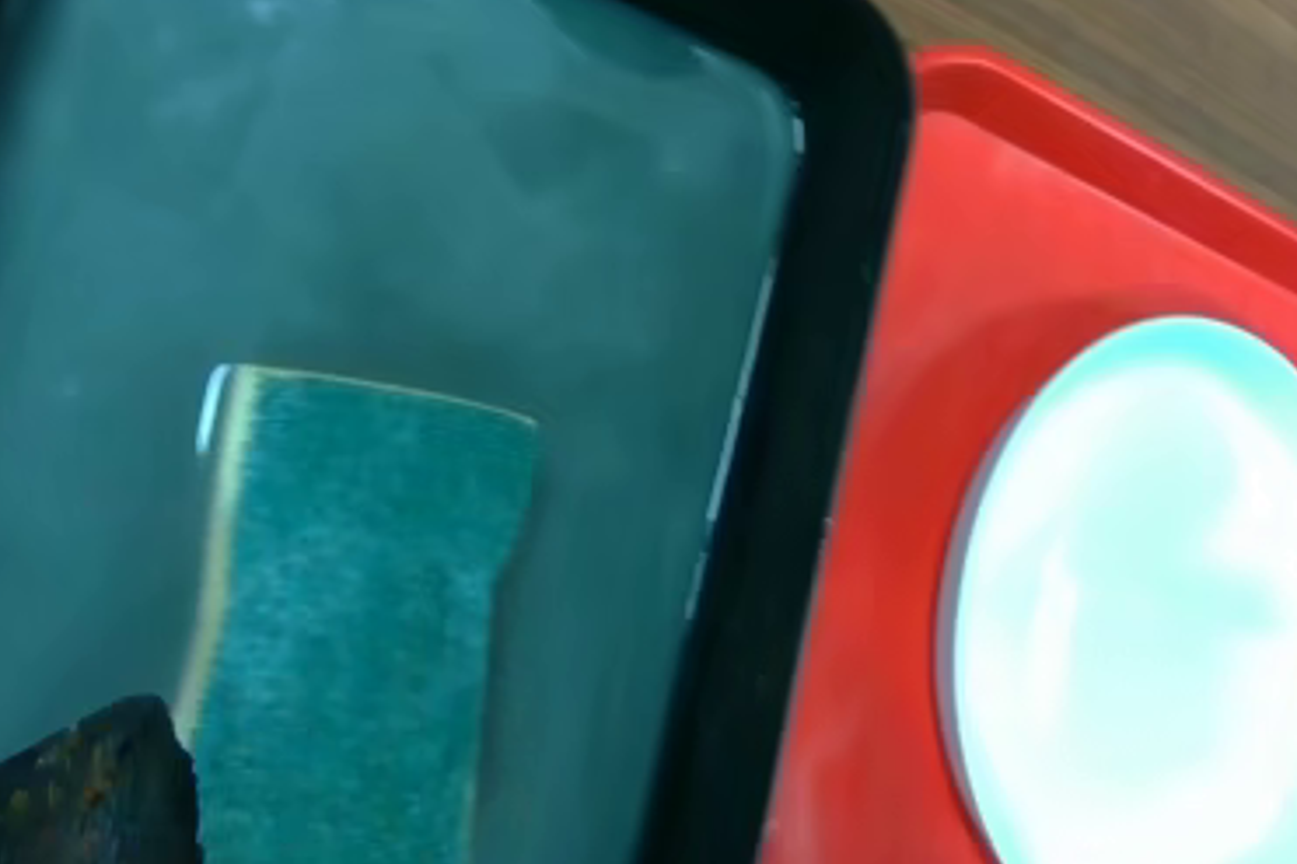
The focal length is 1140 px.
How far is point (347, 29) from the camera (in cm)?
23.7
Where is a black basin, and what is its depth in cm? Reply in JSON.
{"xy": [512, 141], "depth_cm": 25.4}
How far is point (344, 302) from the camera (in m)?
0.234
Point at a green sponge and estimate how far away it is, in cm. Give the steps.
Location: (354, 624)
Opposite edges: (205, 623), (486, 658)
Size in pixels = sqrt((486 - 205)**2 + (658 - 623)**2) = 283 px
Actual size ~ 5.1 cm
Depth = focal length * actual size / size in pixels = 1140 * 5.1 / 283 = 20.5 cm
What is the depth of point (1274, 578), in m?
0.374
